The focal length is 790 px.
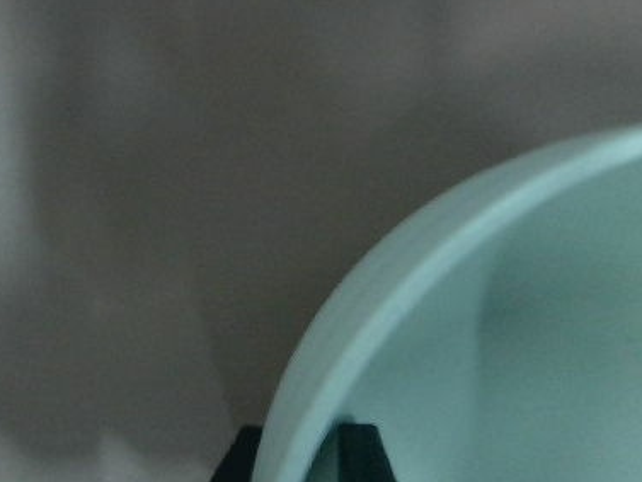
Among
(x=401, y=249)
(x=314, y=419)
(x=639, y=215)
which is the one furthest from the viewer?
(x=639, y=215)

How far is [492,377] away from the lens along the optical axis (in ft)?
0.533

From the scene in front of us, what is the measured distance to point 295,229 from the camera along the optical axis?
15.1 centimetres

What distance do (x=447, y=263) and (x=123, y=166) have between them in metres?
0.062

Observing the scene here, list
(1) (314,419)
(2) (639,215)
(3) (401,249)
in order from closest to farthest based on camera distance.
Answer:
(1) (314,419) < (3) (401,249) < (2) (639,215)

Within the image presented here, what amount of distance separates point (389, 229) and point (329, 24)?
0.041 metres

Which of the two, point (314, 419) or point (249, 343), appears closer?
point (314, 419)

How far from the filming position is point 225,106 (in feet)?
0.463

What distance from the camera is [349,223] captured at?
15.3 centimetres

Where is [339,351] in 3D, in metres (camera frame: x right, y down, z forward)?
(0.002, 0.014, 0.103)

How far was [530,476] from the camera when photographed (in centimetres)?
16.9

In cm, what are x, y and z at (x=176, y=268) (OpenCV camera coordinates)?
(-2.7, 0.5, 14.7)

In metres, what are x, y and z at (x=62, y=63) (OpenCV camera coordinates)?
(-0.045, -0.031, 0.132)

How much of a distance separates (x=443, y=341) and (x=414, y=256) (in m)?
0.045

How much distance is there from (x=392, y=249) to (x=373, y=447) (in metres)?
0.039

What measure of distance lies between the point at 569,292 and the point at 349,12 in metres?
0.068

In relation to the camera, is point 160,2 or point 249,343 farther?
point 249,343

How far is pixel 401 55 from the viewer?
0.147 m

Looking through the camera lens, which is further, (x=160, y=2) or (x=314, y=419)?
(x=160, y=2)

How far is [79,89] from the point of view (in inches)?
5.27

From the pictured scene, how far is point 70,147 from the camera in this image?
0.446 ft

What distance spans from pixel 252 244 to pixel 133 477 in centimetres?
5.2

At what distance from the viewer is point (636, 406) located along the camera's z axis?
0.167 meters
